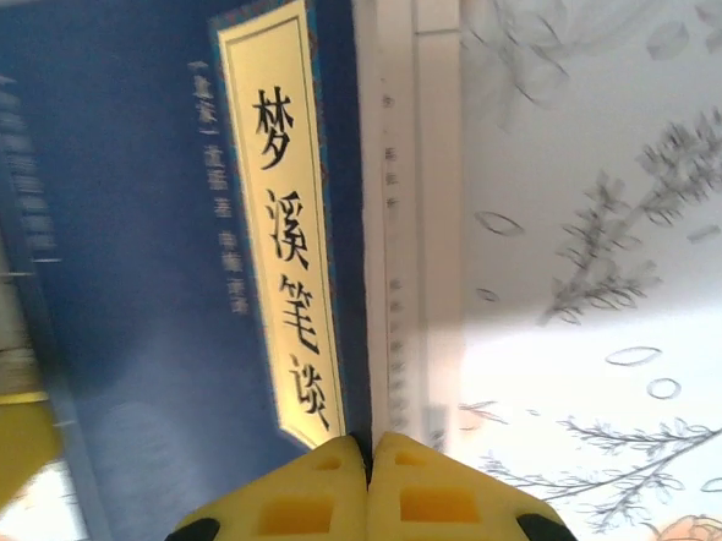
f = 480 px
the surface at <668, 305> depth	10.7 centimeters
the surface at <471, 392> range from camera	12.4 centimeters
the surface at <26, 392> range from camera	16.1 centimeters
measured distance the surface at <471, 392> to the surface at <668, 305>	5.0 centimeters
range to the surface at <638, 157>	10.0 centimeters
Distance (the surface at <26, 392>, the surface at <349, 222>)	14.7 centimeters
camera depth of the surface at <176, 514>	14.8 centimeters
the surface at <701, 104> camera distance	9.5 centimeters
